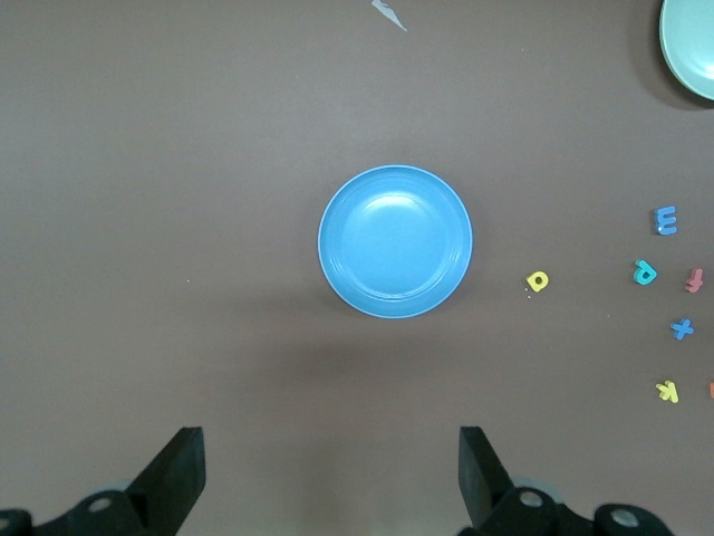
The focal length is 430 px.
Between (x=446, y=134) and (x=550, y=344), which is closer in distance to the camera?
(x=446, y=134)

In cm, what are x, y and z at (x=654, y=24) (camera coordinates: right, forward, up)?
(36.6, 53.4, 30.9)

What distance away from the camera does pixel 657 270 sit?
0.590 m

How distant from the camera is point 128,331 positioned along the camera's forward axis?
596 mm

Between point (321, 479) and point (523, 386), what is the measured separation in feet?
1.067

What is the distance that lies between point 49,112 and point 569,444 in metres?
0.843

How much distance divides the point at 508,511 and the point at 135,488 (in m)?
0.097

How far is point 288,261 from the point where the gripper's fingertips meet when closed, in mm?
433

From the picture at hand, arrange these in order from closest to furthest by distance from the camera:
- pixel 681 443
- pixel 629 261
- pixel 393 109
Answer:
pixel 393 109, pixel 629 261, pixel 681 443

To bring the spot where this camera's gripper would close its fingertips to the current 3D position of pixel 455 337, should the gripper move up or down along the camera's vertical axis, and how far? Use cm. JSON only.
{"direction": "down", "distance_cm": 2.8}

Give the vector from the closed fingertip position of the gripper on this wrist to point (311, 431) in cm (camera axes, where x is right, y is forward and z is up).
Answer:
(-6.0, 46.0, -16.7)

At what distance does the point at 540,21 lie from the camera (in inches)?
20.94

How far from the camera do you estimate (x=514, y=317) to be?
1.963 ft

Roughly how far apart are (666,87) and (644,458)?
52.2 cm

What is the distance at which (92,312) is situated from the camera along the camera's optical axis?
0.590m

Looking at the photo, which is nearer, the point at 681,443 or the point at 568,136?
the point at 568,136

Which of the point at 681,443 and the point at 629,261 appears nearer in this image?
the point at 629,261

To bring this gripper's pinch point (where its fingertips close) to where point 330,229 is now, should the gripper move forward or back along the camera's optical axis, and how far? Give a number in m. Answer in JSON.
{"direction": "forward", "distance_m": 0.394}

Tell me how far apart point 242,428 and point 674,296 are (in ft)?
2.091

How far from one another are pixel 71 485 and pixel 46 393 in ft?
0.481

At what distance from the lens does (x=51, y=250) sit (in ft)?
1.886

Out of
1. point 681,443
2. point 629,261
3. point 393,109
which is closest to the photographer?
point 393,109

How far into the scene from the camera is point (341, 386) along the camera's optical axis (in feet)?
2.011

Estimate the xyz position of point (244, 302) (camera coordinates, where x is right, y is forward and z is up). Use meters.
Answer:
(-0.158, 0.590, -0.040)

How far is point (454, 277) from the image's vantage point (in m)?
0.565

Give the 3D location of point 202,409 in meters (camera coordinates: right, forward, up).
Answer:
(-0.226, 0.617, -0.195)

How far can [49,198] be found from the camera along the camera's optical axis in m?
0.563
